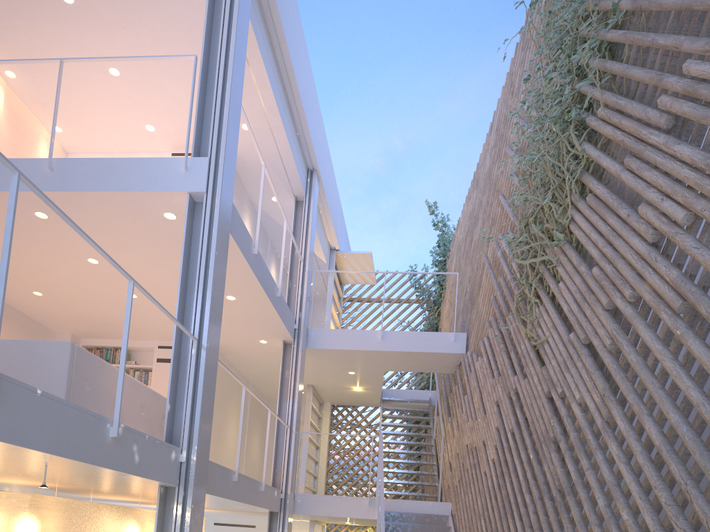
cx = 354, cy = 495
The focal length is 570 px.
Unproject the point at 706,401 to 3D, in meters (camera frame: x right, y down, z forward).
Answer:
(0.76, -0.20, 1.23)

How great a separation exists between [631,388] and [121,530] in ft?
9.92

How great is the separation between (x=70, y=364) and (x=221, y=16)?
183cm

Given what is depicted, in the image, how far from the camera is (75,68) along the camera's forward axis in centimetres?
339

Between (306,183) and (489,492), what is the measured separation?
2987 mm

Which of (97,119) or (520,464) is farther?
(97,119)

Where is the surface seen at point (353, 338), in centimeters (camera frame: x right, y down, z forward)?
(-1, -124, 452)

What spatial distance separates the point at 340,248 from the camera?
5734 mm

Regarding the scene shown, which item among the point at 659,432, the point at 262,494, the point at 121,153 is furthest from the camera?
the point at 121,153

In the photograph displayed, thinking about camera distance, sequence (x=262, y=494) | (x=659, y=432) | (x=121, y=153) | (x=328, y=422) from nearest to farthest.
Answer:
(x=659, y=432) < (x=262, y=494) < (x=121, y=153) < (x=328, y=422)

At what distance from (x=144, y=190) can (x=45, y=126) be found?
2.10 meters

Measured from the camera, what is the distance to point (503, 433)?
2.95 meters

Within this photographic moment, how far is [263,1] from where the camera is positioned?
3.12m

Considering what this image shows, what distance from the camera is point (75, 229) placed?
1621mm

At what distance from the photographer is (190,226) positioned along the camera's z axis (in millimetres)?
2601

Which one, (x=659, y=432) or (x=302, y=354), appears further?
(x=302, y=354)

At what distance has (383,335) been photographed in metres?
4.50

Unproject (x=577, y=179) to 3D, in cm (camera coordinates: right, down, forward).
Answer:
(83, -117, 212)

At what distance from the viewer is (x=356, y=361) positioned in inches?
189

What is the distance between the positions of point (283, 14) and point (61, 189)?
176 cm

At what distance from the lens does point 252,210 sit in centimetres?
465

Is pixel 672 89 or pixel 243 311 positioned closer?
pixel 672 89

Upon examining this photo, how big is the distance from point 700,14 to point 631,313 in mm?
751
